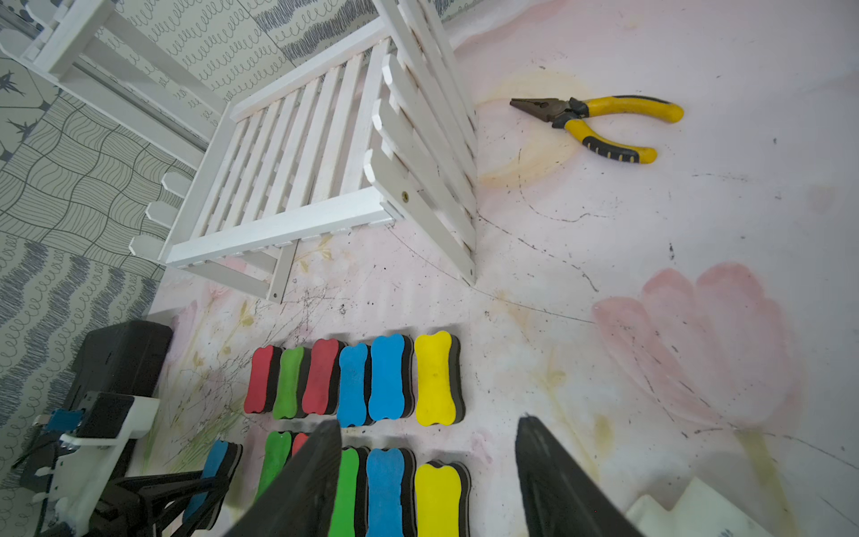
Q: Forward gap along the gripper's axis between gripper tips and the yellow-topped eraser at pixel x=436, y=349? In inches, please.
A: Close to 5.6 inches.
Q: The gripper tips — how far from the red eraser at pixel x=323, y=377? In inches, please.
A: Close to 10.0 inches.
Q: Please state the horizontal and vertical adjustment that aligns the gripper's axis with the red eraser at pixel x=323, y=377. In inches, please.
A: To line the gripper up with the red eraser at pixel x=323, y=377 in its own frame, it should move 4.3 inches left and 6.1 inches down.
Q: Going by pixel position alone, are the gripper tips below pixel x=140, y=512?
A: No.
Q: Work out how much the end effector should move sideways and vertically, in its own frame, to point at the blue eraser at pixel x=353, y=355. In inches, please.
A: To line the gripper up with the blue eraser at pixel x=353, y=355 in its own frame, it should move 3.0 inches left and 5.1 inches down.
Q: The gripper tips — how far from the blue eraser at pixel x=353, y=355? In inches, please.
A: 9.0 inches from the fingertips.
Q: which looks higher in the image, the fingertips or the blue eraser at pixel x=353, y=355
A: The blue eraser at pixel x=353, y=355 is higher in the image.
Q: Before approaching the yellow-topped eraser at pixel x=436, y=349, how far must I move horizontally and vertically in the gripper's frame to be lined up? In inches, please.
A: In gripper coordinates, pointing the fingers straight at the yellow-topped eraser at pixel x=436, y=349 calls for a shift of 0.3 inches right and 3.7 inches down.
